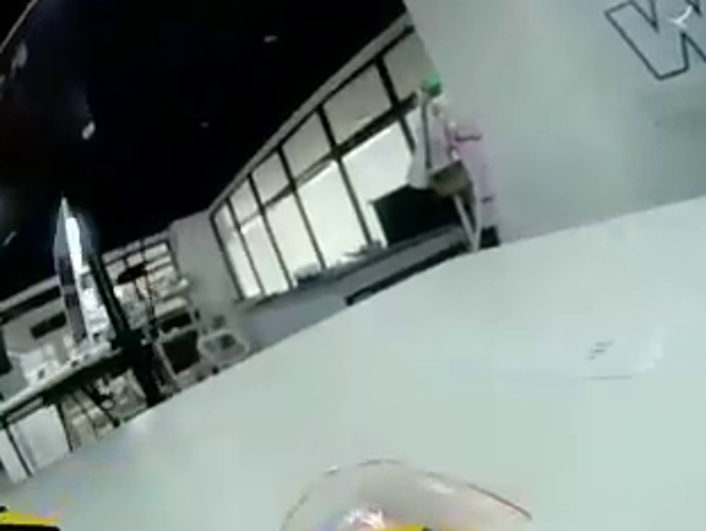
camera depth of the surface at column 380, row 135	373cm
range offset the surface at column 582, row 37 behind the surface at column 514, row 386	177cm
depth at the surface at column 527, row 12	207cm
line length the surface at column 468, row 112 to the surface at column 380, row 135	130cm
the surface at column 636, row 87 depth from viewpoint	196cm
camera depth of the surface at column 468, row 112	252cm
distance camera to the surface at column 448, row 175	247cm
